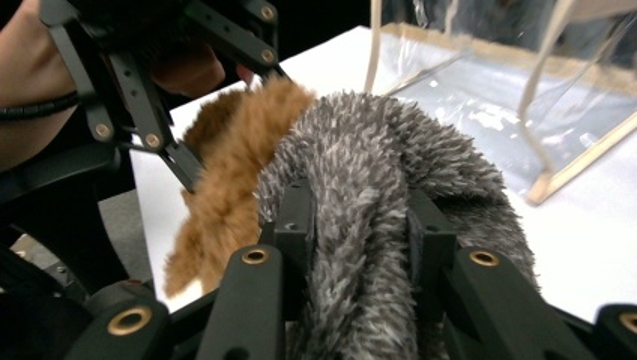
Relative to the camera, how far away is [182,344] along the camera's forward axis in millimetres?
63

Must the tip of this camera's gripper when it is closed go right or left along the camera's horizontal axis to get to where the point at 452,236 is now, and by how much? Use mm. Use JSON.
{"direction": "right", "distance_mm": 21}

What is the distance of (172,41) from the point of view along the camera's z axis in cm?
17.0

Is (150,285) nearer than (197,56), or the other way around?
(197,56)

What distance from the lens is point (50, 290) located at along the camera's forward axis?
3.987 ft

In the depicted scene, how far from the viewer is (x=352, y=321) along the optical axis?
6.8 cm

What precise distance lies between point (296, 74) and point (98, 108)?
46.5 cm

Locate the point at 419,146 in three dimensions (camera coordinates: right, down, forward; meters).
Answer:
(0.033, -0.011, 0.107)

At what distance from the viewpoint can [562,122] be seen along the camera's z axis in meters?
0.34

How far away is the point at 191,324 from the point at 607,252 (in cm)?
28.1

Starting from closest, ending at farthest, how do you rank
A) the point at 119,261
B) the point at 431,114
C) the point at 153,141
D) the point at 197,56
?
the point at 153,141
the point at 197,56
the point at 431,114
the point at 119,261

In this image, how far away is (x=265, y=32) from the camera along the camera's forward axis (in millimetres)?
172

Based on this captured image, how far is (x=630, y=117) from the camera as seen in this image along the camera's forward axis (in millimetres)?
309

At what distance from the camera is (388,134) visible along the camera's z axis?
0.10 metres

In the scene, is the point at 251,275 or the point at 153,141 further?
the point at 153,141

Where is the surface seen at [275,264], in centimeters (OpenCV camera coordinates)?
(-0.9, 1.7, 6.6)

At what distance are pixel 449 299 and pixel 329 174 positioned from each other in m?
0.04

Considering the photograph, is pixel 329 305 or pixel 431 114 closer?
pixel 329 305

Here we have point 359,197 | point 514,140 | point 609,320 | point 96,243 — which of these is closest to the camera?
point 609,320

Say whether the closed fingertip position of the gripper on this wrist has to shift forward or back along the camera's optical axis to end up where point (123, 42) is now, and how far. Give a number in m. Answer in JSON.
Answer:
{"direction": "forward", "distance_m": 0.045}

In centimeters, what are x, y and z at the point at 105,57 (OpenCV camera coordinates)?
(-11.1, -6.4, 17.0)

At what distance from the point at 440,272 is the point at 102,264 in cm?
60.8

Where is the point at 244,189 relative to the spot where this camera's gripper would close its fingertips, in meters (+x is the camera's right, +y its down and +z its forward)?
(-0.043, -0.002, 0.040)

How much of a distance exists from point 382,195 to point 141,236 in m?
1.55

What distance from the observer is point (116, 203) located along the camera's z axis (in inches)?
64.37

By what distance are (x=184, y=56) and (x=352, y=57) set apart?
1.461 ft

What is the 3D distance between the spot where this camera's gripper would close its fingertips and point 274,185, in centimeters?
2.4
